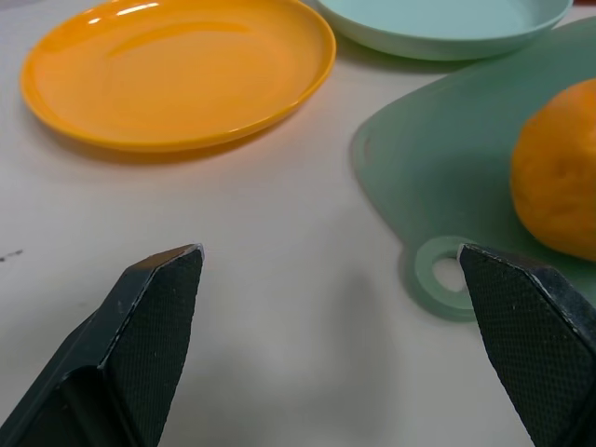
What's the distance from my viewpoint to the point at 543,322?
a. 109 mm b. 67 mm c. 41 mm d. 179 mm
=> b.
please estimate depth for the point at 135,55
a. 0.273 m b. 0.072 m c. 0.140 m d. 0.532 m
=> a.
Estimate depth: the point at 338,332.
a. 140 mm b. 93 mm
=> a.
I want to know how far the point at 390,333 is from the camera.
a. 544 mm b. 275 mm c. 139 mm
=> c.
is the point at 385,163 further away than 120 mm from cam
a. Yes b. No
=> a.
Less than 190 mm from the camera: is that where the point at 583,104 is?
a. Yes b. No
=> a.
